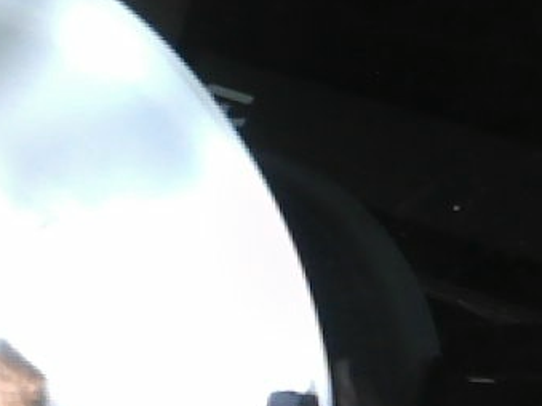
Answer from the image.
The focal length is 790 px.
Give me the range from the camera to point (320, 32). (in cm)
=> 19 cm
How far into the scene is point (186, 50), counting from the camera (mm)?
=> 202 mm
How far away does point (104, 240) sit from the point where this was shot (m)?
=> 0.15 m
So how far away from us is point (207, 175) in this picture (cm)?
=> 13 cm
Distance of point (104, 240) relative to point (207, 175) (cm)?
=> 3 cm
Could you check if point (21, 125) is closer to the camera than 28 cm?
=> yes
